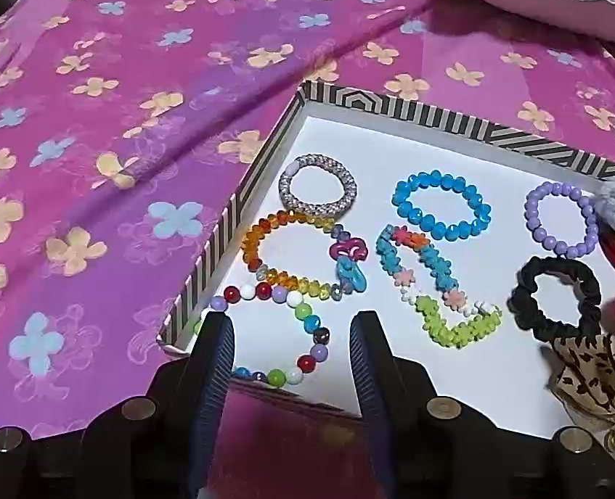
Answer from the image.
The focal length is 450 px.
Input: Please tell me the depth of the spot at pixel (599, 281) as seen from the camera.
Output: It's about 0.268 metres away.
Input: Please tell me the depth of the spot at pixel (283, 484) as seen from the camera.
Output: It's about 0.202 metres away.
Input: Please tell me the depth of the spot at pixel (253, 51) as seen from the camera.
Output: It's about 0.417 metres away.
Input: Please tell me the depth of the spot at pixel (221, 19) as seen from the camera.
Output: It's about 0.462 metres away.
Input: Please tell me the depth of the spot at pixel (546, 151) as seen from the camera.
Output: It's about 0.302 metres away.
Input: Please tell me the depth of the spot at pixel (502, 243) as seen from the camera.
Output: It's about 0.285 metres away.
